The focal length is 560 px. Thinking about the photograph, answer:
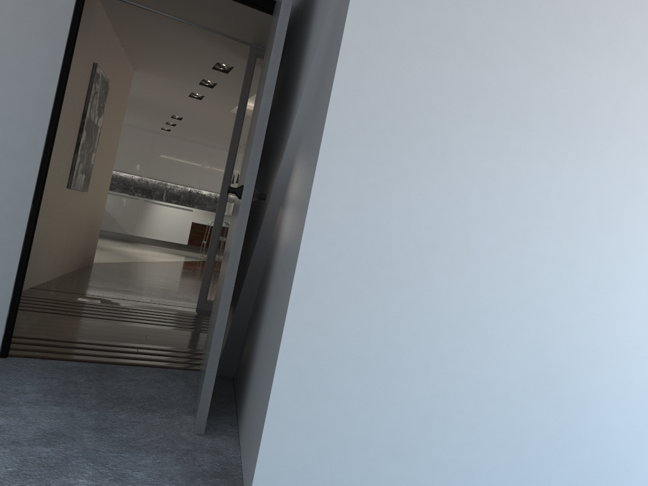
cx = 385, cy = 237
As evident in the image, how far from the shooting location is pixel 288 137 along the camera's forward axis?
227 cm

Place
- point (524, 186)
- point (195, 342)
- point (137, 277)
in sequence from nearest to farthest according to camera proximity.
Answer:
point (524, 186) < point (195, 342) < point (137, 277)

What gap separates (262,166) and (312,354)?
1.47 meters

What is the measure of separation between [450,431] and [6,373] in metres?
1.96

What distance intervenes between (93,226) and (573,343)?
6203 millimetres

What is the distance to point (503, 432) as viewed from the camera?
1.91m

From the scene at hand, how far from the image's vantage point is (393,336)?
1.77 metres

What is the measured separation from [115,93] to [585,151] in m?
5.84

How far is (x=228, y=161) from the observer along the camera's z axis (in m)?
5.15

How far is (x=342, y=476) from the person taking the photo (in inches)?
68.3

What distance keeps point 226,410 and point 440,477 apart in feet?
3.68

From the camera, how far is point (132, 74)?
7.06 meters

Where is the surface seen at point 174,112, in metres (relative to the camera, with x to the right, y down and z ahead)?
(-3.59, -2.13, 9.50)

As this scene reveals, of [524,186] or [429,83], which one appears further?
[524,186]

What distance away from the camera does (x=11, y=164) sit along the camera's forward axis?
257cm

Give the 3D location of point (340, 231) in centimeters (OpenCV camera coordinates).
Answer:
(-14, -2, 171)

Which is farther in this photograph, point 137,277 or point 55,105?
point 137,277

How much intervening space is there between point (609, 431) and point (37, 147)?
276 cm

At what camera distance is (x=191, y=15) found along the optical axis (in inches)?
186

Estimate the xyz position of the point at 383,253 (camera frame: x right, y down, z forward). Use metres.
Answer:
(0.00, 0.05, 1.75)

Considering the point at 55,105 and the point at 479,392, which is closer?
the point at 479,392

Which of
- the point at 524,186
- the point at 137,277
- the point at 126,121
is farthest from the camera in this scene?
the point at 126,121

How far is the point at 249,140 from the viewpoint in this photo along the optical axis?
2.74 metres
